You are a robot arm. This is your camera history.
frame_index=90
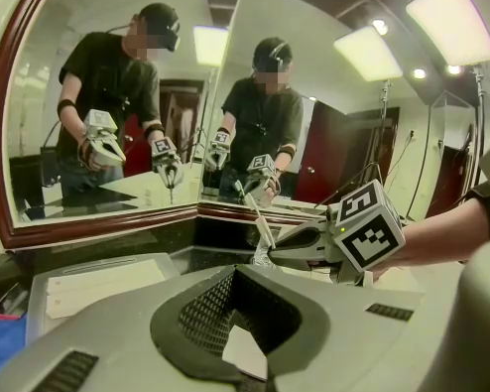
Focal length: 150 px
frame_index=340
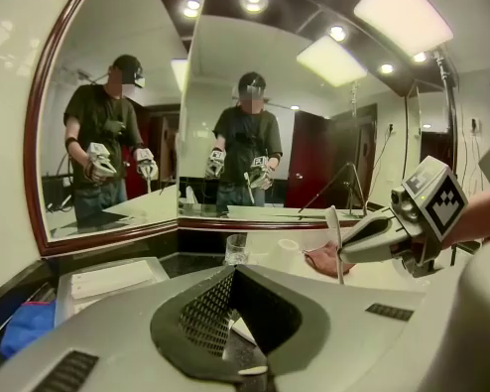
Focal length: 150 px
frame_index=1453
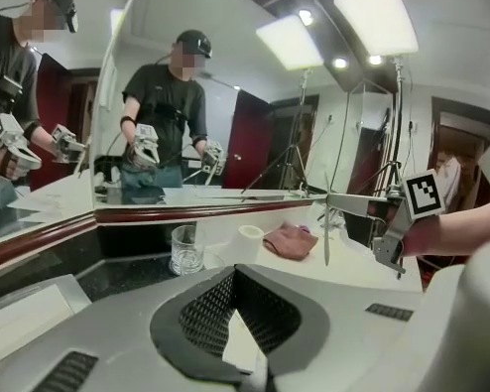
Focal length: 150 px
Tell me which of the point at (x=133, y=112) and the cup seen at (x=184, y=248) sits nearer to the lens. cup seen at (x=184, y=248)
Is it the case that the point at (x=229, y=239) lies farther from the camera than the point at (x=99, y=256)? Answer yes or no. Yes.
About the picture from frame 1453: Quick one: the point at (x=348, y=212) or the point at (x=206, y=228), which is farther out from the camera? point at (x=206, y=228)
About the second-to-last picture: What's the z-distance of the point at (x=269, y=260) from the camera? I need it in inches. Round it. 18
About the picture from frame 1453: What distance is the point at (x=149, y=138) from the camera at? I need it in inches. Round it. 20
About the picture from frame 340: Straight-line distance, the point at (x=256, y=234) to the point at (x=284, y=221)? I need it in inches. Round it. 4
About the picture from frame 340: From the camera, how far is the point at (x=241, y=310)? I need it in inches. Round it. 4
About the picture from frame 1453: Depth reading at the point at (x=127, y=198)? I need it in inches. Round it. 23
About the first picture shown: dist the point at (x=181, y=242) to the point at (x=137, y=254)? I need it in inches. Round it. 4
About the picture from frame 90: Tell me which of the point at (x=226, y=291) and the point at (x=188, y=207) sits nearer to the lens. point at (x=226, y=291)
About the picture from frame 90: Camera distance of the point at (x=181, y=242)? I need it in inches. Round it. 14
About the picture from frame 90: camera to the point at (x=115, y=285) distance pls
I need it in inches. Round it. 6
